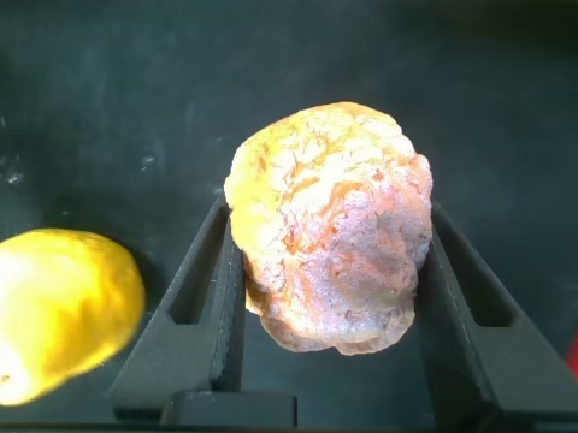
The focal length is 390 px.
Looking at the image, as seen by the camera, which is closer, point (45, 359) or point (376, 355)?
point (45, 359)

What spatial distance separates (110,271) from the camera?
0.577 feet

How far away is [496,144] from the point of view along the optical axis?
7.16 inches

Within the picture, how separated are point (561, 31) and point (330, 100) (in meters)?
0.10

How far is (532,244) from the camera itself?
0.19m

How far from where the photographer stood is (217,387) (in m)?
0.07

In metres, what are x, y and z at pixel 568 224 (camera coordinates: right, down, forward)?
(0.139, 0.004, 0.190)

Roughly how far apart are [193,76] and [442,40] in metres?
0.11

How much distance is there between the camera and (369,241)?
0.09 meters

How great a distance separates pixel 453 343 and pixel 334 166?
0.04 m

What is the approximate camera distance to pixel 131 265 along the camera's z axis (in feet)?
0.63

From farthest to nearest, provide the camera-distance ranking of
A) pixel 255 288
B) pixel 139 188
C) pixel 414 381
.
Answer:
pixel 414 381 > pixel 139 188 > pixel 255 288

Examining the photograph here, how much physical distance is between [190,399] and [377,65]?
160 millimetres

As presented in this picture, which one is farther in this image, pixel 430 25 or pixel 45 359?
pixel 430 25

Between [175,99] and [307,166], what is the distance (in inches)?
4.58

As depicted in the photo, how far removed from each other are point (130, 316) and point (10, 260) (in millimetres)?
55

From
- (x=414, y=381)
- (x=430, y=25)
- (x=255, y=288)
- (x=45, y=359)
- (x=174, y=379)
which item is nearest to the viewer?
(x=174, y=379)

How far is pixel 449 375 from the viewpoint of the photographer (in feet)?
0.26

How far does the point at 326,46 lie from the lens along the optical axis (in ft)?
0.57

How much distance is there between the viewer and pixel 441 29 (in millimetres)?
171

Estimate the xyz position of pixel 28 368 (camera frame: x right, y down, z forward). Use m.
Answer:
(-0.090, 0.052, 0.134)

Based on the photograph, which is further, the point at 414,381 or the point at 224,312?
the point at 414,381

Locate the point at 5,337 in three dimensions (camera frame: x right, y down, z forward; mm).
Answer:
(-99, 42, 136)
